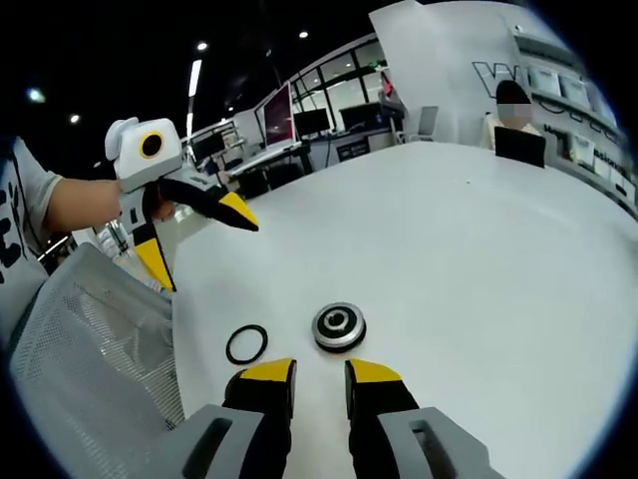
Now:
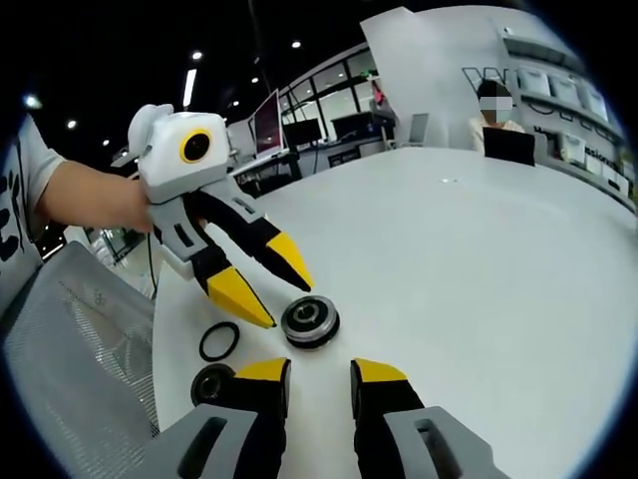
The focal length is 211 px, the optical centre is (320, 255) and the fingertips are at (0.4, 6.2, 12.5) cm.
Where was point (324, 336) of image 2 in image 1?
[352, 342]
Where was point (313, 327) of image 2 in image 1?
[343, 334]
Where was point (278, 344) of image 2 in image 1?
[310, 349]
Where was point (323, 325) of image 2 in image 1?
[352, 332]
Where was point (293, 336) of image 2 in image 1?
[323, 342]
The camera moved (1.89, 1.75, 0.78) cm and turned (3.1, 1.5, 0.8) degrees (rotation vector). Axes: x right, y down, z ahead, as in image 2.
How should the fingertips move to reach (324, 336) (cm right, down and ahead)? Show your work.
Same point in image 1: (352, 342)
Lens distortion: too large to triangulate
Depth ≈ 13.5 cm
Right of the camera ≈ 0.2 cm
Down from the camera ≈ 5.5 cm
From the fingertips = (right, down, depth) - fingertips = (0.2, 5.5, 13.5) - (0.4, 6.2, 12.5) = (-0.2, -0.7, 1.0) cm
Between the fingers? maybe
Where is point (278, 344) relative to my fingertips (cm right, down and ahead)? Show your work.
Same point in image 1: (310, 349)
Lens distortion: too large to triangulate
Depth ≈ 15.3 cm
Right of the camera ≈ -3.3 cm
Down from the camera ≈ 7.0 cm
From the fingertips = (right, down, depth) - fingertips = (-3.3, 7.0, 15.3) - (0.4, 6.2, 12.5) = (-3.7, 0.8, 2.8) cm
Between the fingers? no
